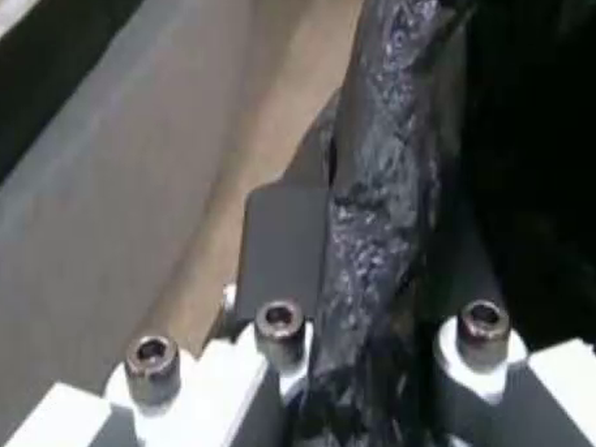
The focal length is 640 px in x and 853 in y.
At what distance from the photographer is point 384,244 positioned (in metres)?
0.098

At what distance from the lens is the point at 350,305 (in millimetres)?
96

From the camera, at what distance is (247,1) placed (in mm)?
896

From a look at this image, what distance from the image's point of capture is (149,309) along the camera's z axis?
24.04 inches

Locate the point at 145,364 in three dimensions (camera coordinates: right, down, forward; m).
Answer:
(-0.023, 0.016, 0.098)

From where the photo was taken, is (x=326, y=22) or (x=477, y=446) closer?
(x=477, y=446)

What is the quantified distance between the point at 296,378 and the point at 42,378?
423 millimetres

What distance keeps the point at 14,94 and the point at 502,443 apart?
1.315 feet

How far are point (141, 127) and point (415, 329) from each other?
1.621 feet

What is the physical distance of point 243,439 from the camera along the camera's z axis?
87mm

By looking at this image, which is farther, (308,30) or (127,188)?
(308,30)

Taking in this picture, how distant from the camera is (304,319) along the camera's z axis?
105 mm

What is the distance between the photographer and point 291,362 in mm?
102

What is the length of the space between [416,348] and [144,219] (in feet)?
1.659

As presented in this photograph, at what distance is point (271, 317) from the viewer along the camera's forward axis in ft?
0.346

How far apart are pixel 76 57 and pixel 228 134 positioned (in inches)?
11.69

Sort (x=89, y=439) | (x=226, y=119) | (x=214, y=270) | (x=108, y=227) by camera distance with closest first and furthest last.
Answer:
(x=89, y=439) → (x=108, y=227) → (x=214, y=270) → (x=226, y=119)

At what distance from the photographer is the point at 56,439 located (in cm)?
8.4

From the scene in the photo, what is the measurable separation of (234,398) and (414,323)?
2.9 centimetres

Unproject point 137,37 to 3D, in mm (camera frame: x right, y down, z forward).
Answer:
(-146, -127, 571)

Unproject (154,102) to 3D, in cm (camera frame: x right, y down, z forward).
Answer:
(-13.2, -8.4, 58.2)

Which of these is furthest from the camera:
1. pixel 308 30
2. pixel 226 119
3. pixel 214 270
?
pixel 308 30
